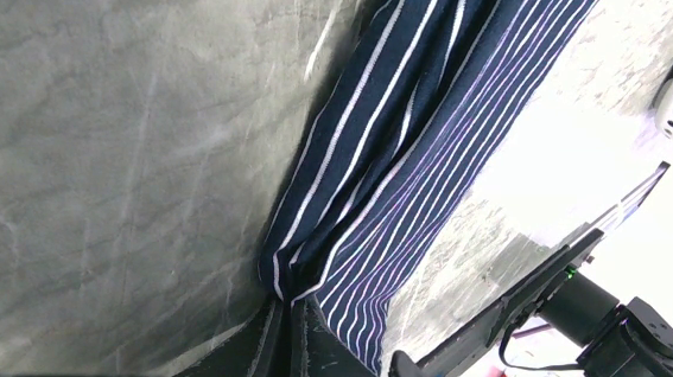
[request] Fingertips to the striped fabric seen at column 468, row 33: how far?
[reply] 9.0 cm
